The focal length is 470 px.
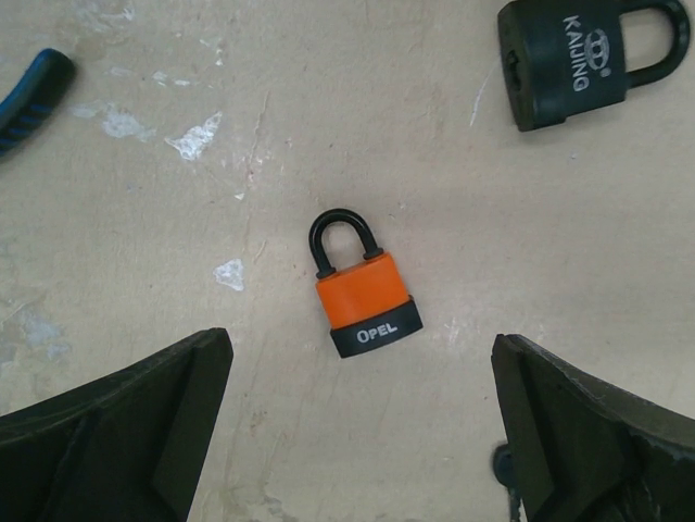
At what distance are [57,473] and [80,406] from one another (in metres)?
0.016

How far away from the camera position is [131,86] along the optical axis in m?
0.235

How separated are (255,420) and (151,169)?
148 millimetres

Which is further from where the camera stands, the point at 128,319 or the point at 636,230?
the point at 128,319

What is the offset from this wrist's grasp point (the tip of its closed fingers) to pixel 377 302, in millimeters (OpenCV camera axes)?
(11, -5, 82)

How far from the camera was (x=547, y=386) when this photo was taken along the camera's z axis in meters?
0.098

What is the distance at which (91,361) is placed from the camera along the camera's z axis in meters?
0.268

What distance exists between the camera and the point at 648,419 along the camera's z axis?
0.245 ft

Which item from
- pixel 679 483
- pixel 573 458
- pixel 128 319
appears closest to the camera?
pixel 679 483

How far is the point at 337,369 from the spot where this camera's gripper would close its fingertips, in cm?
12.1

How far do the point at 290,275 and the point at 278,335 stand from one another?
0.114 feet

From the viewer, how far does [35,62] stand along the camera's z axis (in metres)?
0.219

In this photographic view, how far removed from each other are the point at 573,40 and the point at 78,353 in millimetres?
296

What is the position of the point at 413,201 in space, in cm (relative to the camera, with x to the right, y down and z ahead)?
(3.5, -3.1, 24.1)

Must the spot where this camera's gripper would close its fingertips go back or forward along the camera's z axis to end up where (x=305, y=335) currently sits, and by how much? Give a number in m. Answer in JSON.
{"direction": "forward", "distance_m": 0.111}

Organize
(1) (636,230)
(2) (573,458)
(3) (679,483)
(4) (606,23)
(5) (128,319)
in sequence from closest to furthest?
(3) (679,483), (2) (573,458), (4) (606,23), (1) (636,230), (5) (128,319)

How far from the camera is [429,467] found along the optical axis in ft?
0.905

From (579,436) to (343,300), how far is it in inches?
6.16

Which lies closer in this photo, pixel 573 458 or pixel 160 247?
pixel 573 458

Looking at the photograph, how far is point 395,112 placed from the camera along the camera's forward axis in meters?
0.232

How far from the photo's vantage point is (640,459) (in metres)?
0.062

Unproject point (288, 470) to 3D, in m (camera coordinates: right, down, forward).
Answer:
(-0.035, 0.124, 0.279)

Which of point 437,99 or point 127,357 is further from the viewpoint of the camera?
point 127,357

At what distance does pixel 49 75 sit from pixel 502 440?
0.987 ft

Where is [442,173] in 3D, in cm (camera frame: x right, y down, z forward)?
(4.9, -4.5, 23.7)

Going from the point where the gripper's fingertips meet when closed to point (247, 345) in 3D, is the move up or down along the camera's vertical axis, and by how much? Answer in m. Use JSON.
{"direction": "down", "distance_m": 0.021}

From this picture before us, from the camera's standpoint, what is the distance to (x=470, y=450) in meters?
0.272
